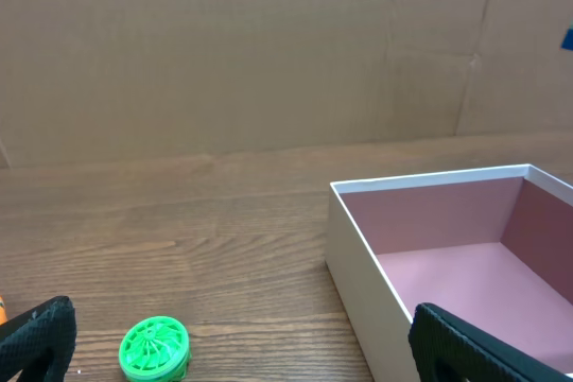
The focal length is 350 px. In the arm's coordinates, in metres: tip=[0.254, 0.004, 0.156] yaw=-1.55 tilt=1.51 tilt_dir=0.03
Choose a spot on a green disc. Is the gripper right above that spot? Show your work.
Green disc: pixel (154, 348)
Where the gripper would land: below the picture
Offset right in the picture ≈ -0.074 m
Offset up in the picture ≈ 0.093 m
Picture right, in the arm's axes = (cos(yaw), sin(yaw)) = (cos(-1.55), sin(-1.55)) = (0.021, -1.000)
Picture up, in the arm's axes = (-sin(yaw), cos(yaw)) = (1.000, 0.021)
Move = offset right × picture right + offset up × picture up = -0.074 × (0.021, -1.000) + 0.093 × (1.000, 0.021) = (0.091, 0.076) m
New position = tip + move = (0.254, 0.004) + (0.091, 0.076) = (0.345, 0.080) m
Length of the move = √(0.091² + 0.076²) = 0.119 m
Lined up (within 0.02 m)? 0.119 ≥ 0.02, so no
